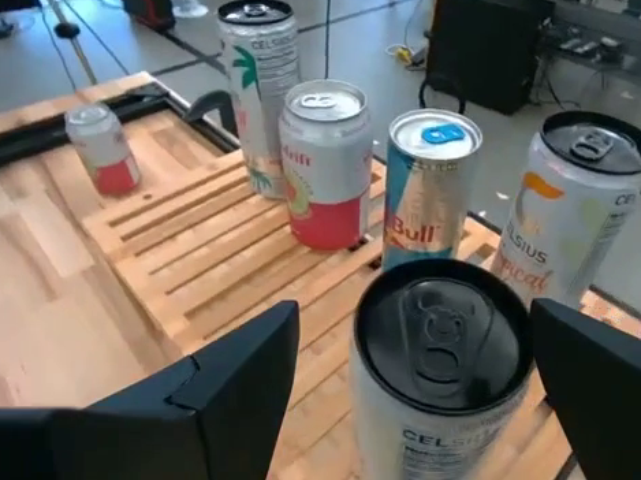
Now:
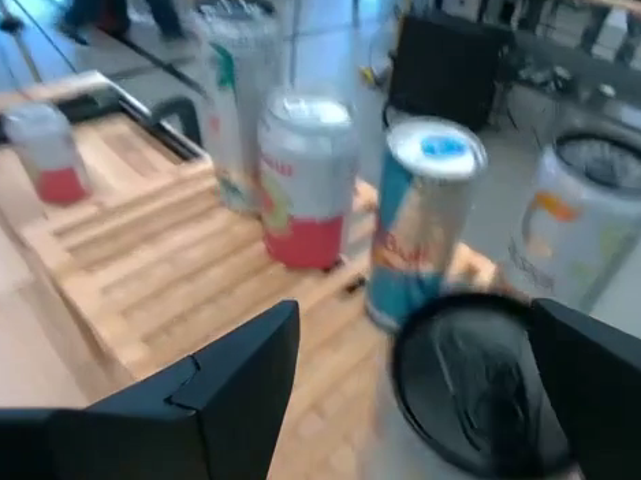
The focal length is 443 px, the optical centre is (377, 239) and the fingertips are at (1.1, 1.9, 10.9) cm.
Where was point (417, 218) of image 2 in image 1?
[421, 201]
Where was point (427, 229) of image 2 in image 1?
[431, 210]
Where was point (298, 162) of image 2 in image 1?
[315, 152]
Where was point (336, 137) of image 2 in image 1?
[350, 128]
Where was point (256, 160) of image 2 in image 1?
[279, 152]
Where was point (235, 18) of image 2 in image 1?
[254, 22]
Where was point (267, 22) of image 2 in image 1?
[284, 23]
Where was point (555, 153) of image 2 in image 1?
[541, 137]
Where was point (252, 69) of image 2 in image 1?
[272, 67]
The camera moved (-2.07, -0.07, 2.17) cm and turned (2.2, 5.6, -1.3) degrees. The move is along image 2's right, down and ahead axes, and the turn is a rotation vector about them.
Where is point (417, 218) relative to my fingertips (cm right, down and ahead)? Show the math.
Match in image 1: (421, 201)
Lens distortion: small
With the camera's turn undone = (421, 201) rotated by (-2.2, -5.6, 1.3) degrees = (378, 219)
Shift in x = 378 - 417 = -39 px
Pixels from centre = 378 - 377 = 1 px
Depth = (focal length * move right - pixels from centre * move ahead) / shift = (443 * (-2.07) - 1 * 2.17) / (-39) = (-917.01 - 2.17) / (-39) = -919.18 / (-39) = 23.6 cm
Right of the camera = (x - centre x) * depth / focal length = (417 - 377) * 23.6 / 443 = 2.1 cm
Down from the camera = (y - centre y) * depth / focal length = (218 - 239) * 23.6 / 443 = -1.1 cm
From the fingertips = (right, down, depth) - fingertips = (2.1, -1.1, 23.6) - (1.1, 1.9, 10.9) = (1.0, -3.0, 12.7) cm
Is that point where the fingertips would close? no
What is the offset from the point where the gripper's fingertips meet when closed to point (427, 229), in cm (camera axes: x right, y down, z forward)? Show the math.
Match in image 1: (431, 210)
Lens distortion: small
With the camera's turn undone = (431, 210) rotated by (-2.2, -5.6, 1.3) degrees = (388, 228)
Shift in x = 388 - 427 = -39 px
Pixels from centre = 388 - 377 = 11 px
Depth = (focal length * move right - pixels from centre * move ahead) / shift = (443 * (-2.07) - 11 * 2.17) / (-39) = (-917.01 - 23.87) / (-39) = -940.88 / (-39) = 24.1 cm
Right of the camera = (x - centre x) * depth / focal length = (427 - 377) * 24.1 / 443 = 2.7 cm
Down from the camera = (y - centre y) * depth / focal length = (229 - 239) * 24.1 / 443 = -0.5 cm
From the fingertips = (right, down, depth) - fingertips = (2.7, -0.5, 24.1) - (1.1, 1.9, 10.9) = (1.6, -2.4, 13.2) cm
Is that point where the fingertips would close? no
